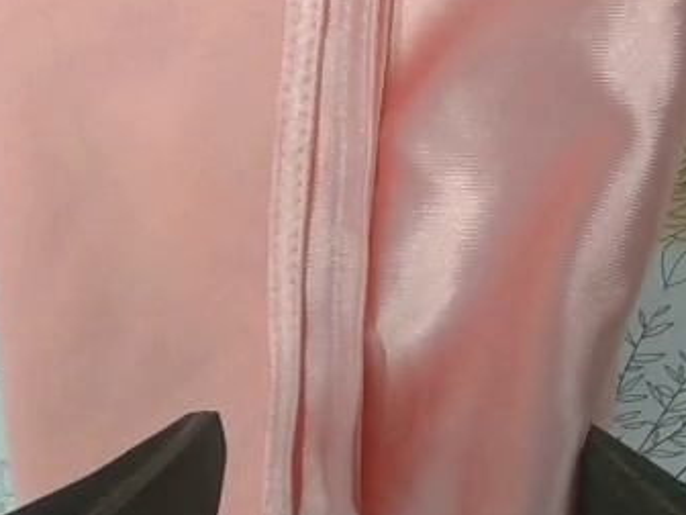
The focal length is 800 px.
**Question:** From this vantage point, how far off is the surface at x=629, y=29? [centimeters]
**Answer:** 13.7

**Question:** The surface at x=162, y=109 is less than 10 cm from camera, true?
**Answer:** no

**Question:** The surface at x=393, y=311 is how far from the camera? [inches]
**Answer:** 6.5

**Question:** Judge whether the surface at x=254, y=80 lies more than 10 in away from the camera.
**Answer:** no

